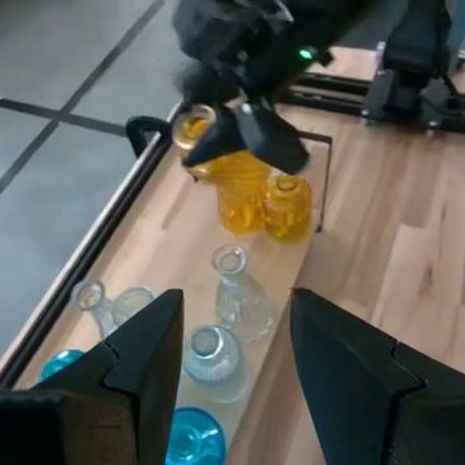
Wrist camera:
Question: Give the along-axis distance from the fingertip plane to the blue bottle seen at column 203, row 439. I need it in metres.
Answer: 0.192

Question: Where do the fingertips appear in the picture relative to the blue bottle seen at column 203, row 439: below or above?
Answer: above

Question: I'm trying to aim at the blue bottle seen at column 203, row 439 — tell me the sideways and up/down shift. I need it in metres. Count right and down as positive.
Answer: (-0.011, 0.243)

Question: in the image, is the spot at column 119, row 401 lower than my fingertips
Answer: yes

